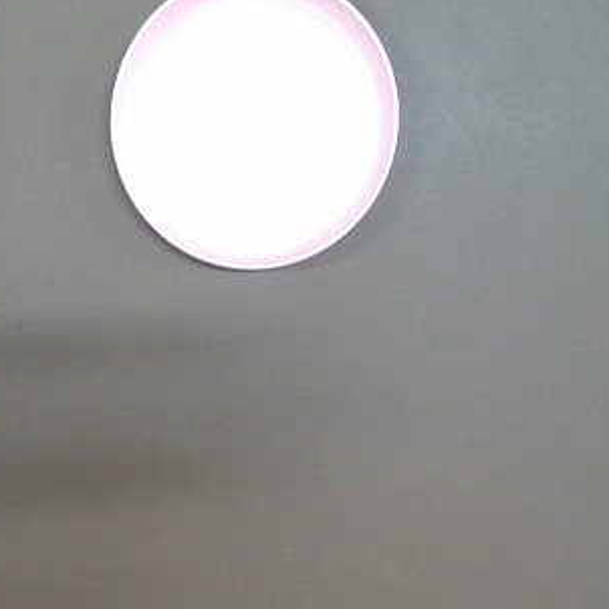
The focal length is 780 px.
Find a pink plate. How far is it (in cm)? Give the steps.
Location: (255, 87)
Edges: (111, 118), (398, 118)
Span in the image = 398 − 111 = 287 px
Real span ≈ 19.6 cm
Distance = focal length × real span / span in the image = 780 × 19.6 / 287 = 53.3 cm
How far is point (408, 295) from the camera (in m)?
0.576
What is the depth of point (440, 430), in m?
0.599
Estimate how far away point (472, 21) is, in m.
0.530
